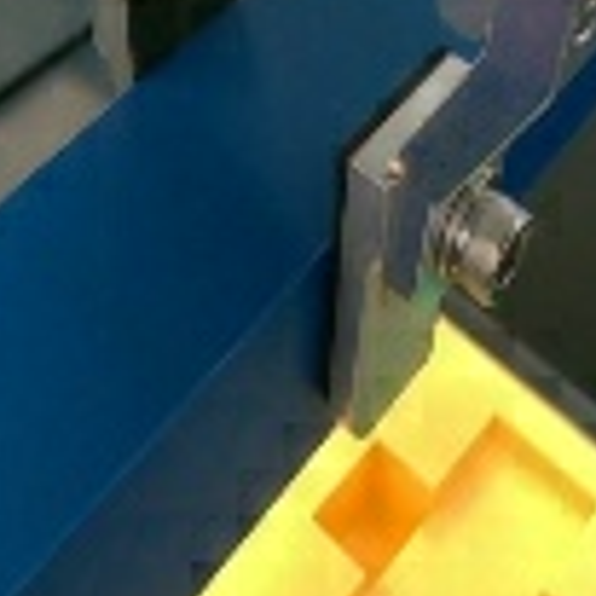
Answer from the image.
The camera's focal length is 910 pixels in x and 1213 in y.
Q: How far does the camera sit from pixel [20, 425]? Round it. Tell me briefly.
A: Roughly 4 in.
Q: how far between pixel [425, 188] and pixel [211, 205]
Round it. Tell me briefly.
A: About 1 in, straight-line.
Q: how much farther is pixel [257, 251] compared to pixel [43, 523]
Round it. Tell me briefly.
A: About 1 in.
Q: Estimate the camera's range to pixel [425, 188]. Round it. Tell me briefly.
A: 5 in.
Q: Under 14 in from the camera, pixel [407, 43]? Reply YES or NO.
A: YES
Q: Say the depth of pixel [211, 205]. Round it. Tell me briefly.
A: Roughly 5 in.
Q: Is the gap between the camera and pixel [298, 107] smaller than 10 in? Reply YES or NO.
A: YES
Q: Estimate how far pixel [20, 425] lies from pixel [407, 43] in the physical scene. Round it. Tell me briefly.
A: Straight line: 3 in.
